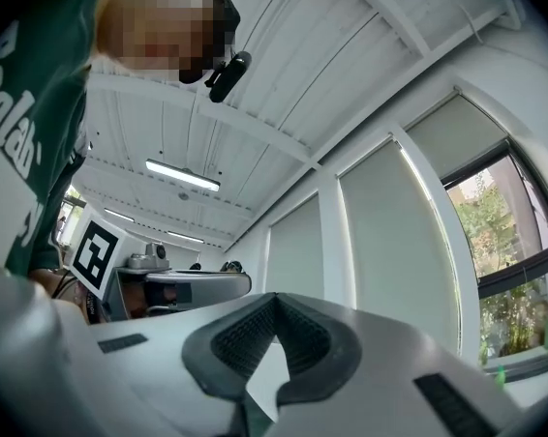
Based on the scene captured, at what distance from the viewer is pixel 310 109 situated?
125.3 cm

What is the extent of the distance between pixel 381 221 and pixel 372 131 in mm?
846

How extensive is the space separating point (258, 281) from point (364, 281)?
1.802 m

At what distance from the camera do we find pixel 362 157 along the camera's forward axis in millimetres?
1292

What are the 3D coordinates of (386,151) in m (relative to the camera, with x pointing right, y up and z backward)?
(1.038, 0.626, -1.072)

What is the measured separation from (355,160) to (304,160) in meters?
0.572

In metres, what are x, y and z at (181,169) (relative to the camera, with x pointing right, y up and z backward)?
(-1.243, 0.653, -1.735)

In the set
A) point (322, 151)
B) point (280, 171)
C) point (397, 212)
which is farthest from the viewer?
point (280, 171)

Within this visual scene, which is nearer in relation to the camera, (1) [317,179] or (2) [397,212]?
(2) [397,212]

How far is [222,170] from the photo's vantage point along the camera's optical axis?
209.1cm

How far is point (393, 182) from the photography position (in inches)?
38.34

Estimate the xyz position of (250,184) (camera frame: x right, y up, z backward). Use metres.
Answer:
(-0.388, 0.559, -2.329)

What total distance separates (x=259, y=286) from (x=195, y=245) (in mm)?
3677

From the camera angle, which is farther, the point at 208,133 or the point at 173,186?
the point at 173,186

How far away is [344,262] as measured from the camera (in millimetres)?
1121

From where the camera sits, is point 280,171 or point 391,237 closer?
point 391,237

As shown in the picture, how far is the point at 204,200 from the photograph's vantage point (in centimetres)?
264.4

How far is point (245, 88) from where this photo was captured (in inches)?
43.96

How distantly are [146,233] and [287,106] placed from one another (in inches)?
227.62

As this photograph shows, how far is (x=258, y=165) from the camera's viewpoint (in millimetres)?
1990

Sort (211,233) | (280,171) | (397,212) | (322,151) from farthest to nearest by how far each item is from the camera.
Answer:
(211,233) → (280,171) → (322,151) → (397,212)

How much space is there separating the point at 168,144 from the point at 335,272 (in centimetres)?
251.2

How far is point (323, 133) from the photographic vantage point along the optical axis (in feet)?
4.757
